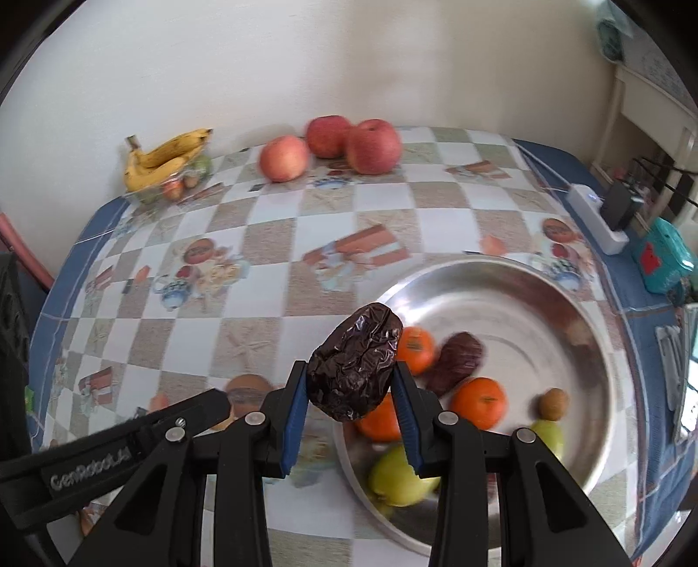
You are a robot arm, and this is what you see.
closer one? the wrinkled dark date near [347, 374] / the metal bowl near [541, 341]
wrinkled dark date
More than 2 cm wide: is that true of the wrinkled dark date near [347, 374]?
yes
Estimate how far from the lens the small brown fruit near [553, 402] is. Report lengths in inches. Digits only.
5.7
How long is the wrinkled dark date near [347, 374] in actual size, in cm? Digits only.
5.2
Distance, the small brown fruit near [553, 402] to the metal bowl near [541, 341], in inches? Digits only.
2.3
